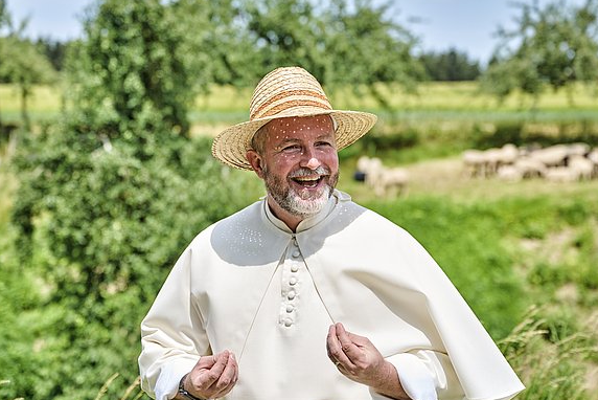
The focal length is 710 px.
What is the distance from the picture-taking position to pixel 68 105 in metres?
5.58

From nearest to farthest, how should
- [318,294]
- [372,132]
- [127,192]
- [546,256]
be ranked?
[318,294], [127,192], [546,256], [372,132]

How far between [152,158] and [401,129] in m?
20.3

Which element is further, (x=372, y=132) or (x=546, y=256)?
(x=372, y=132)

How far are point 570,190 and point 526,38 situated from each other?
8.32m

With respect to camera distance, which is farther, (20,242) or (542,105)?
(542,105)

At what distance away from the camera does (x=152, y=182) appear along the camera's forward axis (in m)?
5.32

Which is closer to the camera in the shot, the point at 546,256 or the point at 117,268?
the point at 117,268

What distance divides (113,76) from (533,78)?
1856 centimetres

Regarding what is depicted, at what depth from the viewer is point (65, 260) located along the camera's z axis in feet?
17.9

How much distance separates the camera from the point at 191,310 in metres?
2.24

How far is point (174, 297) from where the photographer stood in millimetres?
2243

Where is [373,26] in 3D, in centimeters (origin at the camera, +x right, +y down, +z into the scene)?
(223, -517, 2127)

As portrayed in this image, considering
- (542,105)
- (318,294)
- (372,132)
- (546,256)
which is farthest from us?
(542,105)

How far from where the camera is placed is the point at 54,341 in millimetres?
6020

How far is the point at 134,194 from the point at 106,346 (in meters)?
1.16

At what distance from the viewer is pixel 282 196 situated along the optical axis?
210cm

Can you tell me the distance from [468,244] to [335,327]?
9.98m

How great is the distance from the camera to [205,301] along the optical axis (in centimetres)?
221

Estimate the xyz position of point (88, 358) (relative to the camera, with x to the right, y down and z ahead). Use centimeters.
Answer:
(-156, 117, 523)

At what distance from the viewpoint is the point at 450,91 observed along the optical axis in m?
48.3

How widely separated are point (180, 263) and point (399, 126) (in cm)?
2383

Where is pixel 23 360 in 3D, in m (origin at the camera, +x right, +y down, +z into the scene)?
(-2.82, 1.64, 7.21)
